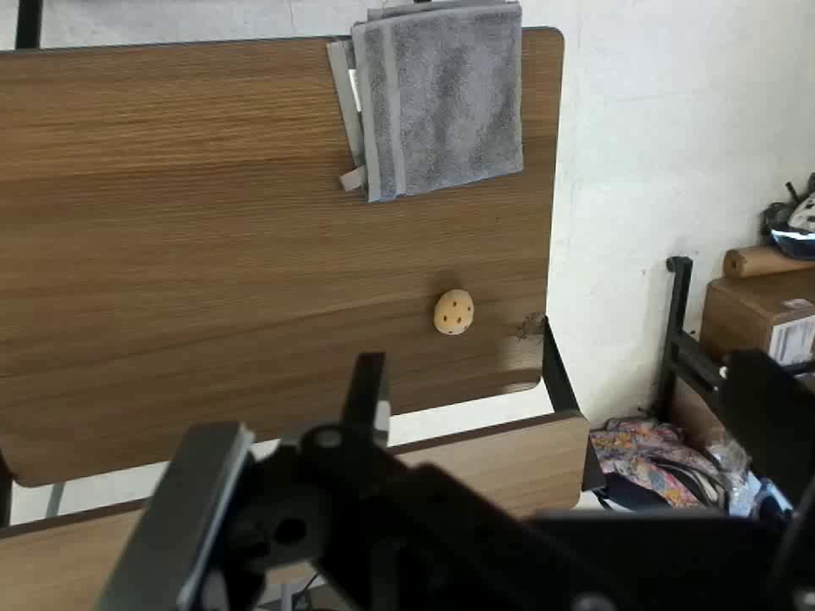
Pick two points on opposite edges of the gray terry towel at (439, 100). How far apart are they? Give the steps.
True size ≈ 16.1 cm
Edges: (361, 108), (520, 93)
Apparent size = √((520 - 361)² + (108 - 93)²) = 160 px
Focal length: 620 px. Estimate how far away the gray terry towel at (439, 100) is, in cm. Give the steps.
Depth = focal length · true size / apparent size = 620 · 16.1 / 160 = 62.4 cm
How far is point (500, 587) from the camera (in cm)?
7.2
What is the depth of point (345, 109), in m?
0.599
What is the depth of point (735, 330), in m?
1.554
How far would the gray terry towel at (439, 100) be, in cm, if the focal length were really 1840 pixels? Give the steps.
Depth = focal length · true size / apparent size = 1840 · 16.1 / 160 = 185.2 cm
